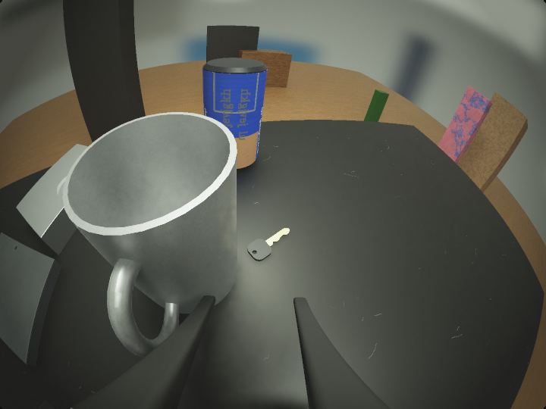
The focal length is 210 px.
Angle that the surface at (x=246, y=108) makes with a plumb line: 0°
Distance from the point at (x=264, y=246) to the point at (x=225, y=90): 0.146 m
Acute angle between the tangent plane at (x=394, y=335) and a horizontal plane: 0°
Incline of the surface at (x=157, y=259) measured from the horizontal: 90°
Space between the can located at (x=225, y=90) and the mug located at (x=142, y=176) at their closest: 0.078 m
